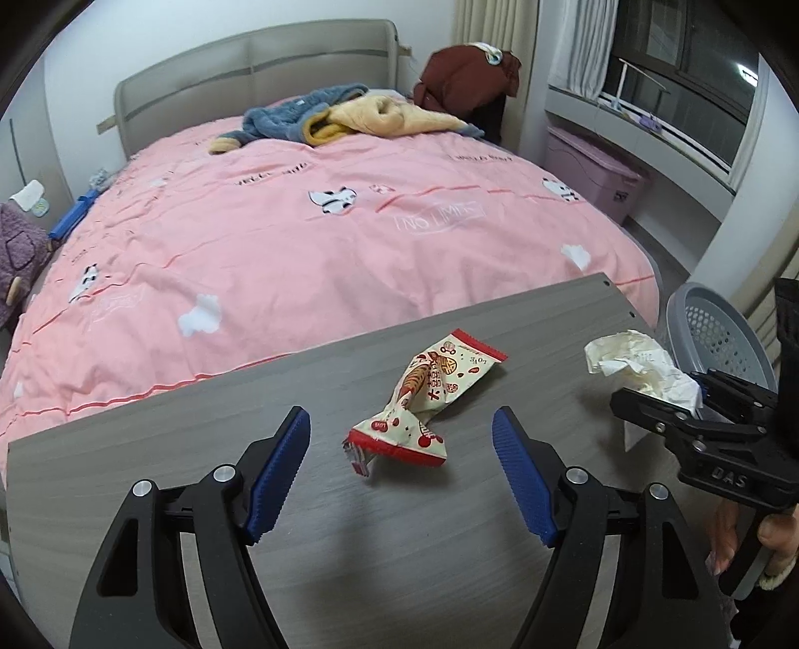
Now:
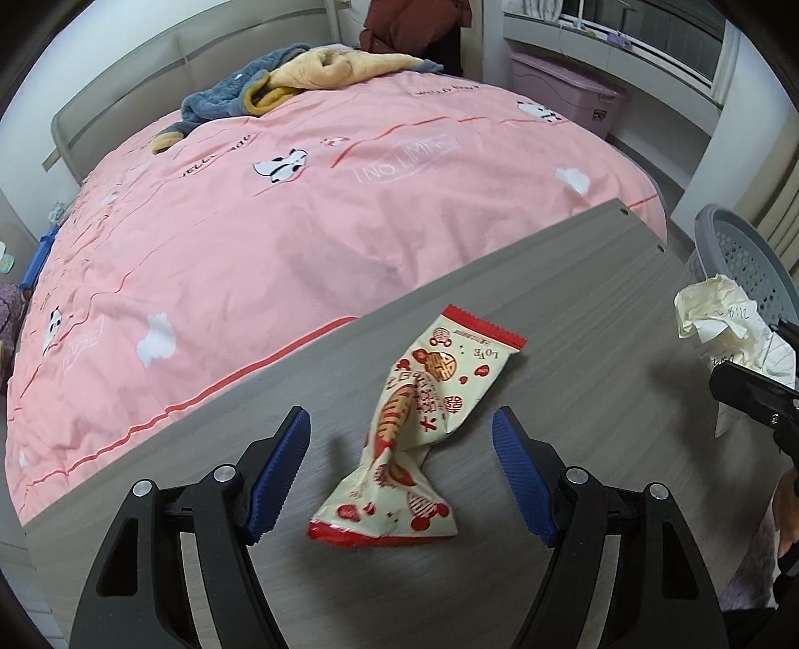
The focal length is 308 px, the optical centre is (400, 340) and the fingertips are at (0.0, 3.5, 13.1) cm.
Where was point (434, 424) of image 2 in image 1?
[437, 395]
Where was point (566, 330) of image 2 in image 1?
[539, 358]
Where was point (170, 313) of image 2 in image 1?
[220, 297]
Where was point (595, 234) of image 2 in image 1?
[578, 297]
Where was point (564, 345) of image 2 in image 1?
[536, 368]
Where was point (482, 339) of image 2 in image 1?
[477, 352]
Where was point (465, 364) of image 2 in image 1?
[463, 366]
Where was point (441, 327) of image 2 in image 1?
[449, 341]
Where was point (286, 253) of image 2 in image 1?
[332, 274]
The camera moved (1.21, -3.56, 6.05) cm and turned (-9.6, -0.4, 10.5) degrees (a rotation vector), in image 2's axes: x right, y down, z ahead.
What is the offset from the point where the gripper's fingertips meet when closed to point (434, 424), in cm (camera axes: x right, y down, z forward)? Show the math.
Match in image 1: (437, 395)
Lens distortion: small
Corrected for the turn = (437, 395) rotated by (9.6, 0.4, -10.5) degrees = (443, 335)
Parallax in y = 335 - 424 = -89 px
Pixels from centre = 335 - 340 = -5 px
Depth = (focal length * move down - pixels from centre * move ahead) / parallax = (308 * (-3.56) - (-5) * 6.05) / (-89) = (-1096.48 - (-30.25)) / (-89) = -1066.23 / (-89) = 12.0 cm
Right of the camera = (x - centre x) * depth / focal length = (434 - 400) * 12.0 / 308 = 1.3 cm
Down from the camera = (y - centre y) * depth / focal length = (424 - 340) * 12.0 / 308 = 3.3 cm
Offset = (right, down, depth) - fingertips = (1.3, 3.3, 12.0) - (0.0, 3.5, 13.1) = (1.3, -0.2, -1.1) cm
Between the fingers? yes
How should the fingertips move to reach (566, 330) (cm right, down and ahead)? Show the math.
Match in image 1: (539, 358)
Lens distortion: large, but it has little effect on this depth
Corrected for the turn = (539, 358) rotated by (9.6, 0.4, -10.5) degrees = (539, 280)
Parallax in y = 280 - 330 = -50 px
Pixels from centre = 280 - 340 = -60 px
Depth = (focal length * move down - pixels from centre * move ahead) / parallax = (308 * (-3.56) - (-60) * 6.05) / (-50) = (-1096.48 - (-363)) / (-50) = -733.48 / (-50) = 14.7 cm
Right of the camera ≈ 8.8 cm
Down from the camera ≈ -0.5 cm
Offset = (right, down, depth) - fingertips = (8.8, -0.5, 14.7) - (0.0, 3.5, 13.1) = (8.8, -4.0, 1.6) cm
Between the fingers? no
